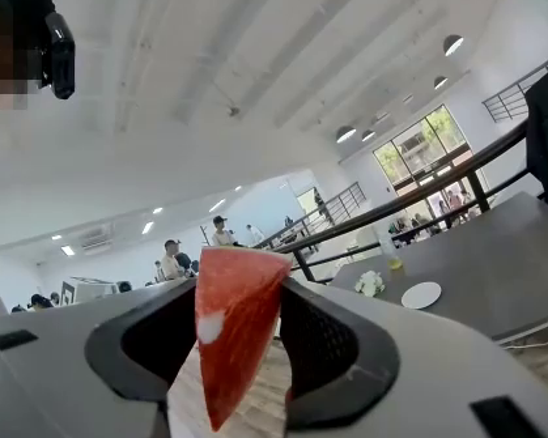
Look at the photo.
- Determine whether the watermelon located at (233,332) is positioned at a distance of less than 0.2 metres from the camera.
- Yes.
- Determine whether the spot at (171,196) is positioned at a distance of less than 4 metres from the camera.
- Yes.
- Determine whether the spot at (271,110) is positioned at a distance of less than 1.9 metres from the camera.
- No.
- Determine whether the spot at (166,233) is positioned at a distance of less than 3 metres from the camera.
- No.
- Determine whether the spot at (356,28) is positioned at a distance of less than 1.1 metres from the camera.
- No.
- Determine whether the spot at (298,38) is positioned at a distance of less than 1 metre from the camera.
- No.
